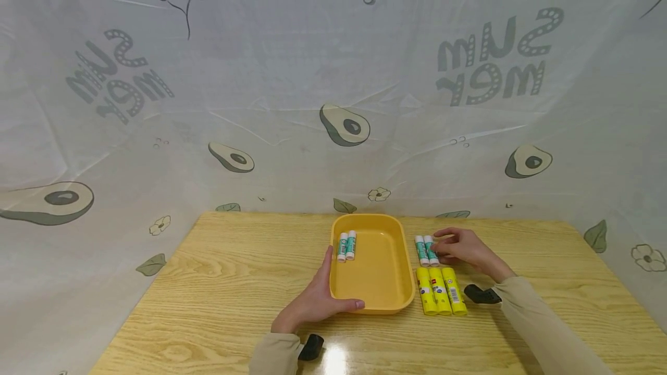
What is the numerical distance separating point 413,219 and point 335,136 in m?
0.334

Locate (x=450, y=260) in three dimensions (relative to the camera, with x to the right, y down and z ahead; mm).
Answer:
(266, 180, 539)

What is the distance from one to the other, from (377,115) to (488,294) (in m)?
0.392

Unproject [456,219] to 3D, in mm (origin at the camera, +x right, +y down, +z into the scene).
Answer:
(328, 96, 634)

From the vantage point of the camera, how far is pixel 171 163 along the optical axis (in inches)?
23.19

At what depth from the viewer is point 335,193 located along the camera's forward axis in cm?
61.0

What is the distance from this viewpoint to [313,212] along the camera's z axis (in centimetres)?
69.0

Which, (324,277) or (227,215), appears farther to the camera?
(227,215)

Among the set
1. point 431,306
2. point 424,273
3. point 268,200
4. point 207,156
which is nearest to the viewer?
point 431,306

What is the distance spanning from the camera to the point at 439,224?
621 mm

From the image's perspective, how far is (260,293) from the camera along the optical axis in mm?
529

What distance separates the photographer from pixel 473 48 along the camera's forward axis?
346 millimetres

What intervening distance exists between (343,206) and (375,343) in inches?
13.03

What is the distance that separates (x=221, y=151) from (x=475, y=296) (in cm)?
59.0

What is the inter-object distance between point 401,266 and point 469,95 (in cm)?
38.9

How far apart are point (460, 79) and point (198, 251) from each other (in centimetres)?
68.6

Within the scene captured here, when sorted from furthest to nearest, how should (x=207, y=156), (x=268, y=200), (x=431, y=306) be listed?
1. (x=268, y=200)
2. (x=207, y=156)
3. (x=431, y=306)

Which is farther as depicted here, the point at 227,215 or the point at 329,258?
the point at 227,215

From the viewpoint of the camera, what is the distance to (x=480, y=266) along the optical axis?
0.447 m

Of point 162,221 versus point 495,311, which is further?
point 162,221

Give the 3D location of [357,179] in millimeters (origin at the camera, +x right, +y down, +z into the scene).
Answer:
(66, -17, 564)

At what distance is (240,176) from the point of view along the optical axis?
2.017 feet

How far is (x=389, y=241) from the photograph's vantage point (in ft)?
1.974
